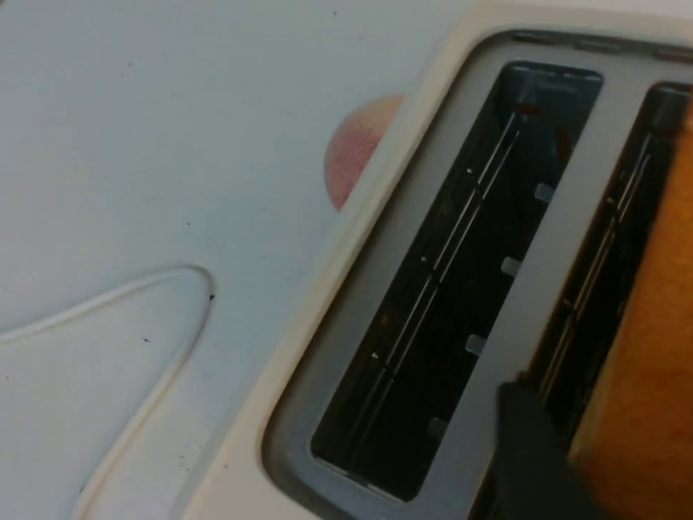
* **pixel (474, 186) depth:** 203mm
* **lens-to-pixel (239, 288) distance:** 420mm
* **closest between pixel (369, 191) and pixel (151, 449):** pixel (369, 191)
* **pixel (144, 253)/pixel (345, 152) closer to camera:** pixel (345, 152)
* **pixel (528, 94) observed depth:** 207mm
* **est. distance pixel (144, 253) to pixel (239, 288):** 90mm
